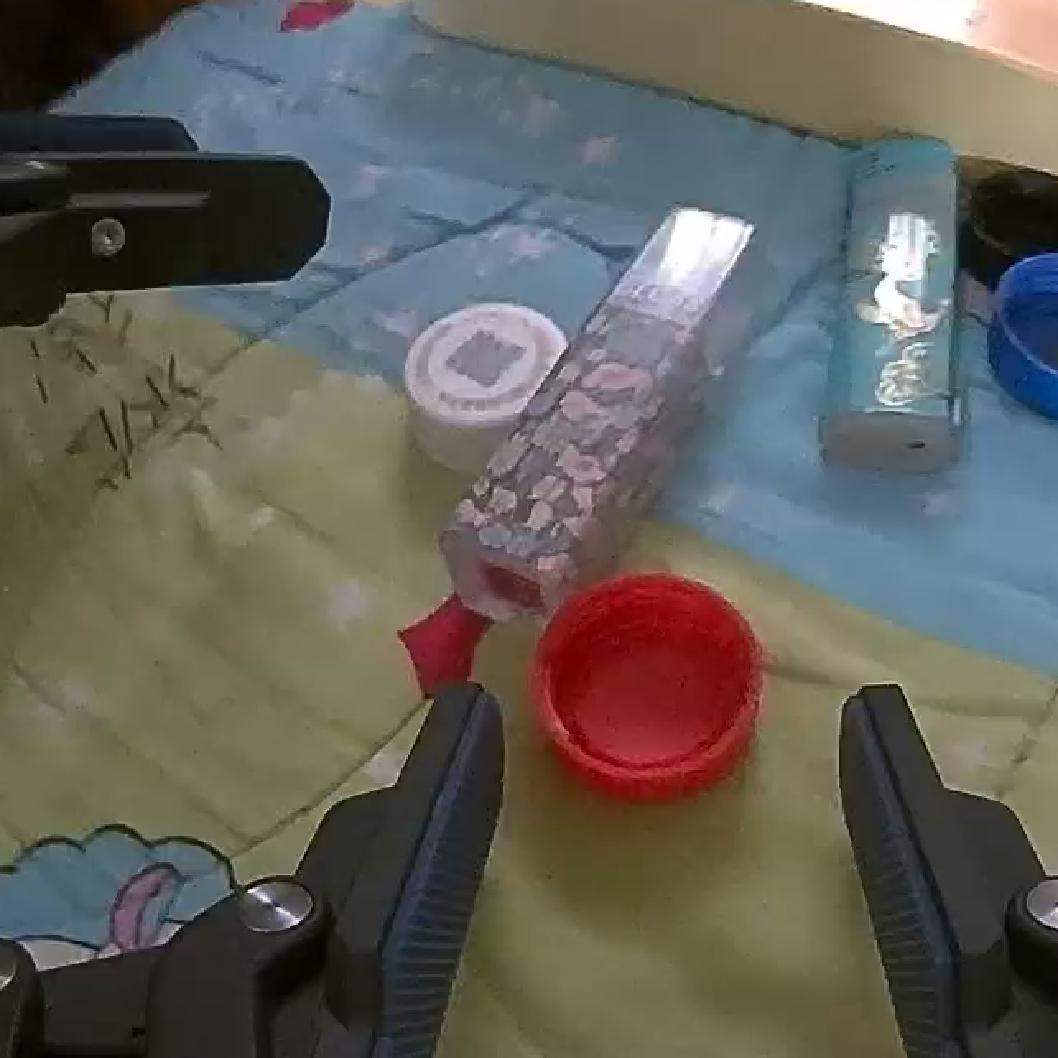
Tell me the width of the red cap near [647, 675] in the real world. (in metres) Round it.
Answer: about 0.03 metres
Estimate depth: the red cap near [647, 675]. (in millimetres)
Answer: about 140 millimetres
